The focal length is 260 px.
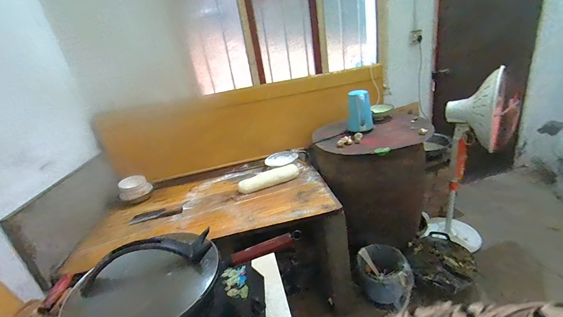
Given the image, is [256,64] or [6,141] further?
[256,64]

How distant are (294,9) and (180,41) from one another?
74.8 centimetres

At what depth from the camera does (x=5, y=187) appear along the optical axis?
0.996 meters

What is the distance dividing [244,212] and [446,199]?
1.408 meters

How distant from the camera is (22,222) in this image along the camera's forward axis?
1.012 metres

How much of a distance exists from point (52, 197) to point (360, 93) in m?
1.614

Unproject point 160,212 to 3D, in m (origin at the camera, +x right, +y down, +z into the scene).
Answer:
(-0.639, 0.283, 1.365)

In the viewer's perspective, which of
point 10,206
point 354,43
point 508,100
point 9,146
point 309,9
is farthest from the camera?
point 354,43

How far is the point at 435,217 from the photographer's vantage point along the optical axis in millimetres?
1801

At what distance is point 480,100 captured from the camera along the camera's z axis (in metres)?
1.297

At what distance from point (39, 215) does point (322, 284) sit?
1.370 meters

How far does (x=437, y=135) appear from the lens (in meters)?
1.760

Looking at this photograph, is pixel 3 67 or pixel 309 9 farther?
pixel 309 9

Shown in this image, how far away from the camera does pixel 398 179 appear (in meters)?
1.754

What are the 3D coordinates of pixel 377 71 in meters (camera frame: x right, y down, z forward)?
(0.648, -0.589, 1.748)

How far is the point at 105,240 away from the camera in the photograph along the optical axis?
1184 mm

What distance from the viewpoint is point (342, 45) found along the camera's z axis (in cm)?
177.1

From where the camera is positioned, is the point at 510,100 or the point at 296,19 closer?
the point at 510,100

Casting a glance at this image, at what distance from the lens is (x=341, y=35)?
1746 millimetres

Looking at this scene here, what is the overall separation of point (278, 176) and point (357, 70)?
0.921 meters

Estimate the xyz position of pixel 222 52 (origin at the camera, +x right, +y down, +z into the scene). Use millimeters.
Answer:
(-383, -686, 1677)

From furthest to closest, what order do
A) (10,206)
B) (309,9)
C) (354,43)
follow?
(354,43) > (309,9) > (10,206)

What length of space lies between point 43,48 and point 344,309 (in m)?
2.037
